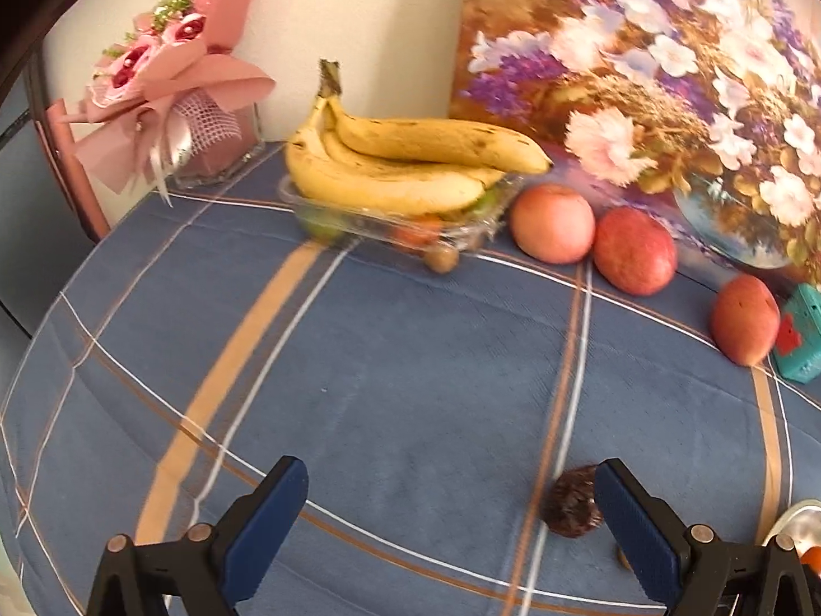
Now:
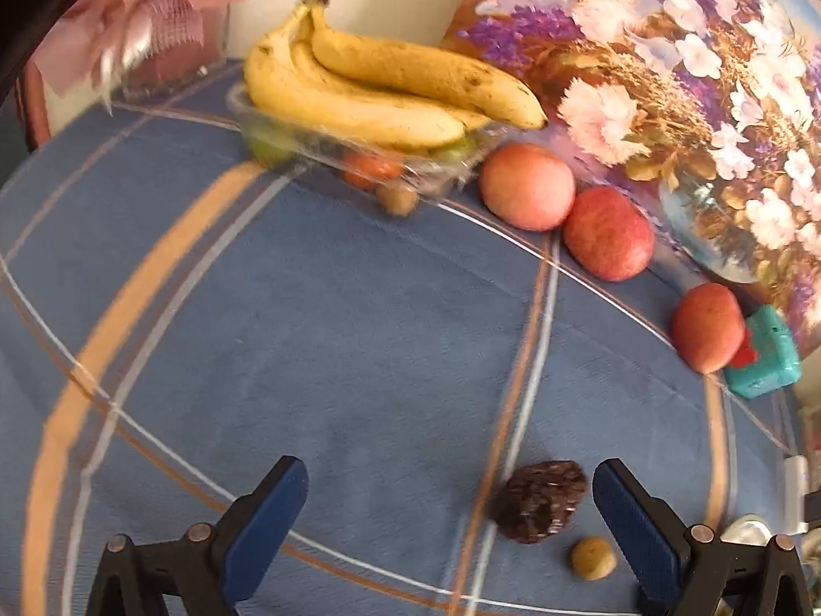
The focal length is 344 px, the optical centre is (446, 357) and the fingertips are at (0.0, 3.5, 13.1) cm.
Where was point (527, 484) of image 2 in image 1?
[568, 485]
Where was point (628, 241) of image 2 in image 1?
[649, 255]
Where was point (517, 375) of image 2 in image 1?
[559, 394]
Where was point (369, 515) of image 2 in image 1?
[436, 519]
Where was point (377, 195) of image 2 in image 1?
[422, 257]
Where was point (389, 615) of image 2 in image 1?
[454, 604]
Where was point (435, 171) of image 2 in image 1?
[464, 233]
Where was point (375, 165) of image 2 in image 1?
[414, 234]
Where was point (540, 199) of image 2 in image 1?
[562, 235]
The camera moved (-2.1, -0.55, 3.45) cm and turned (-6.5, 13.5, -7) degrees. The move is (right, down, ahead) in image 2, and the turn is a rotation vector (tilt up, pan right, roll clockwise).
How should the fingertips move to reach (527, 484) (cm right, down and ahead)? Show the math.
Same point in image 1: (568, 485)
Lens distortion: too large to triangulate
Depth by eye ≈ 14.3 cm
Right of the camera ≈ 3.6 cm
Down from the camera ≈ 5.7 cm
Offset = (right, down, depth) - fingertips = (3.6, 5.7, 14.3) - (0.0, 3.5, 13.1) = (3.6, 2.2, 1.2) cm
If I closed now, would that point be between the fingertips? no
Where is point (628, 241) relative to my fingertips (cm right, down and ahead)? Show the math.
Same point in image 1: (649, 255)
Lens distortion: too large to triangulate
Depth by eye ≈ 22.1 cm
Right of the camera ≈ 13.6 cm
Down from the camera ≈ -8.7 cm
Offset = (right, down, depth) - fingertips = (13.6, -8.7, 22.1) - (0.0, 3.5, 13.1) = (13.6, -12.2, 9.0) cm
If I closed now, would that point be between the fingertips? no
